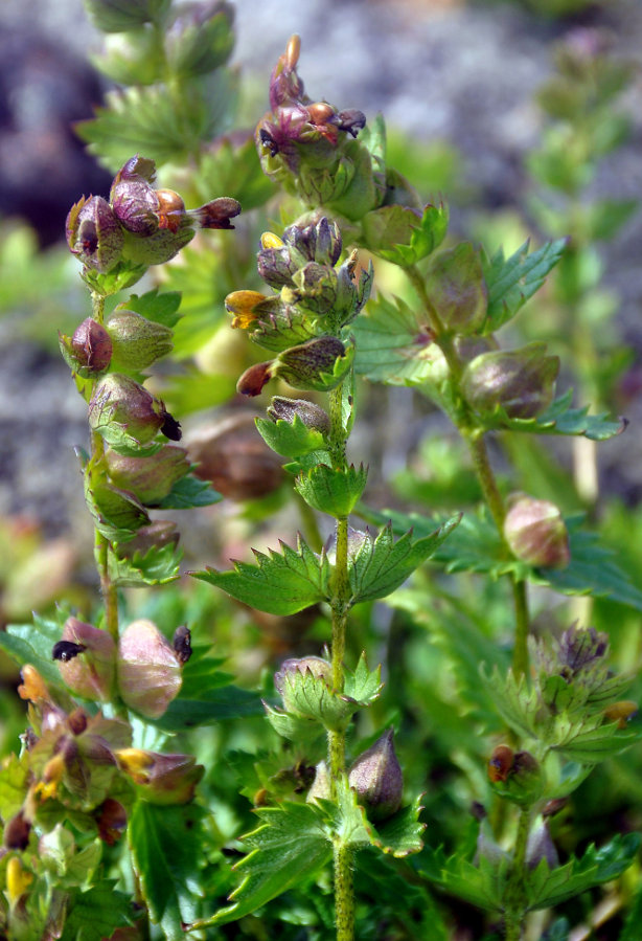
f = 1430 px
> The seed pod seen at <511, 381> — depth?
I'd say 203 mm.
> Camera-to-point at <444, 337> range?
I'd say 208 mm.
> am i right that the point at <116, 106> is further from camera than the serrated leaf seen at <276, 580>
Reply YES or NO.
YES
